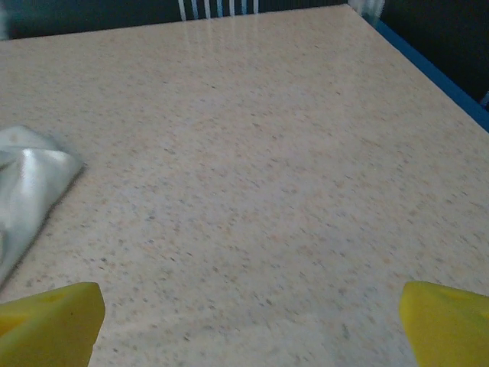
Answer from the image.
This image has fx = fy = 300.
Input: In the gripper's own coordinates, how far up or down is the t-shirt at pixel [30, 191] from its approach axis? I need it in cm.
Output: In the gripper's own frame, the vertical correction needed to align with the t-shirt at pixel [30, 191] is 3.0 centimetres down.
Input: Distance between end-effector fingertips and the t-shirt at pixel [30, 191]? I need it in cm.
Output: From the fingertips, the distance to the t-shirt at pixel [30, 191] comes to 21.2 centimetres.
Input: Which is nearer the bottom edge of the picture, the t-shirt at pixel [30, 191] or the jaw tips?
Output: The jaw tips are closer to the bottom edge than the t-shirt at pixel [30, 191].
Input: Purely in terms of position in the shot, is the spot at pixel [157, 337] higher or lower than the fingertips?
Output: The spot at pixel [157, 337] is lower in the shot.
